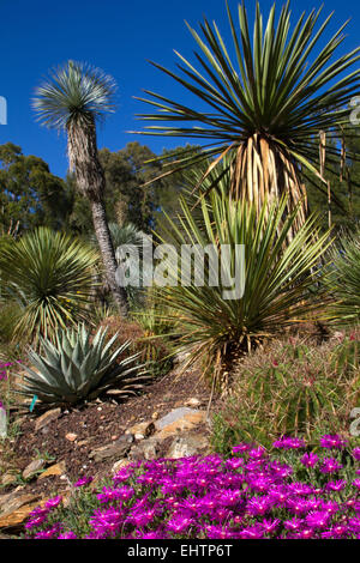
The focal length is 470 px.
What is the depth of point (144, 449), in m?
3.863
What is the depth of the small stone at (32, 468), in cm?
406.1
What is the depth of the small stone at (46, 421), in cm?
510.5
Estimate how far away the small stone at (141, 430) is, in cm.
442.2
